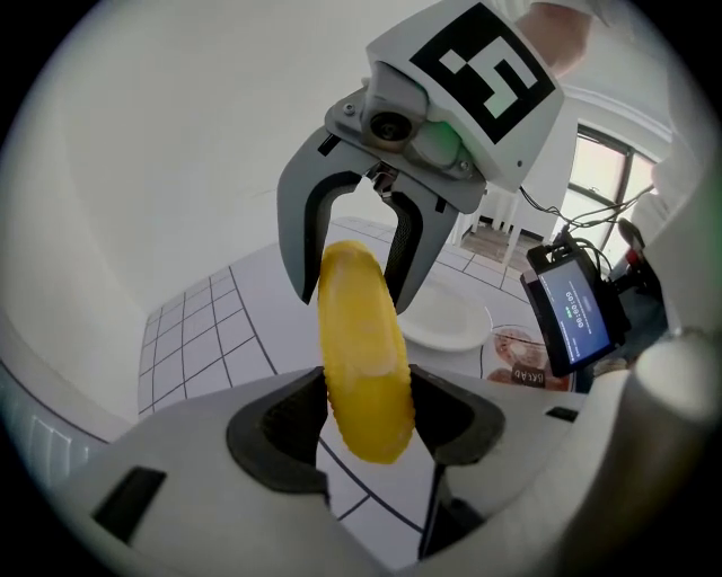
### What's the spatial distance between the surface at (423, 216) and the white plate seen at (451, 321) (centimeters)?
13.7 cm.

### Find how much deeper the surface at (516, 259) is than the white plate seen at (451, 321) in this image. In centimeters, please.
134.7 cm.

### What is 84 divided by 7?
84 divided by 7 is 12.

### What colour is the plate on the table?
The plate is white.

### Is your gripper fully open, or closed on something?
Closed on an object.

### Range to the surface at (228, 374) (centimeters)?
14.6 cm.

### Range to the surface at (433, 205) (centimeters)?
9.6 cm.

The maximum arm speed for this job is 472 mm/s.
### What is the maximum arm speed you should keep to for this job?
The maximum arm speed for this job is 472 mm/s.

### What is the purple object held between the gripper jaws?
The object held between the jaws is yellow, not purple, and it has a long, rounded shape.

